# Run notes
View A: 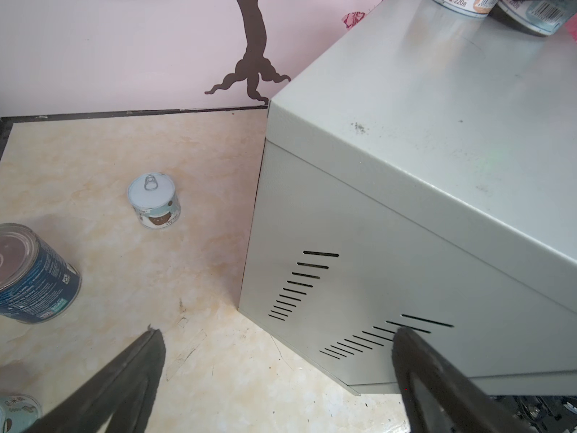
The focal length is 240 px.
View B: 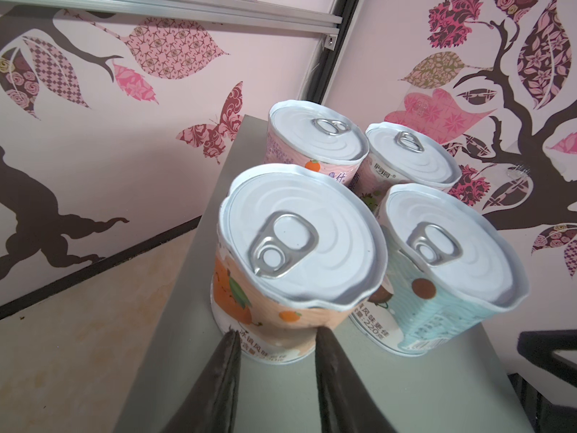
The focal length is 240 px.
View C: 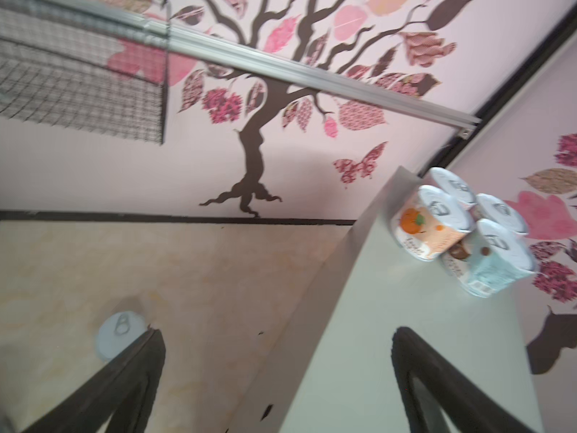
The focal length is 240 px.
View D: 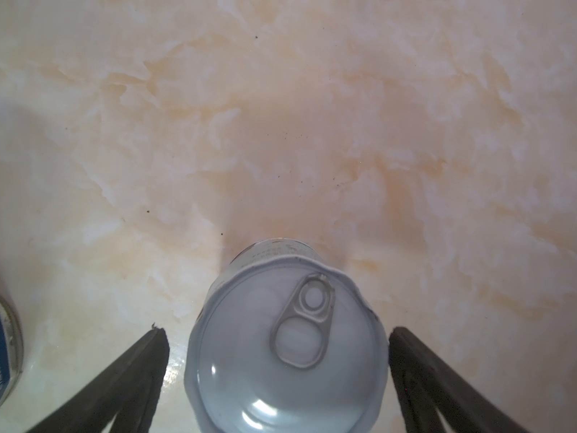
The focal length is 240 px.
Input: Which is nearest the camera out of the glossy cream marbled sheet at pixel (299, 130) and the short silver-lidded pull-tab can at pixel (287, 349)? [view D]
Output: The glossy cream marbled sheet at pixel (299, 130) and the short silver-lidded pull-tab can at pixel (287, 349) differ in depth, and the closer of them is the short silver-lidded pull-tab can.
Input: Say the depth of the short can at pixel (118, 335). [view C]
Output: The short can at pixel (118, 335) is at a depth of 39.6 cm.
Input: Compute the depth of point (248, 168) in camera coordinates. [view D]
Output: The distance between the camera and point (248, 168) comes out to 14.4 cm.
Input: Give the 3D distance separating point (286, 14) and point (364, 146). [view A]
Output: The real-world distance between point (286, 14) and point (364, 146) is approximately 63.9 cm.
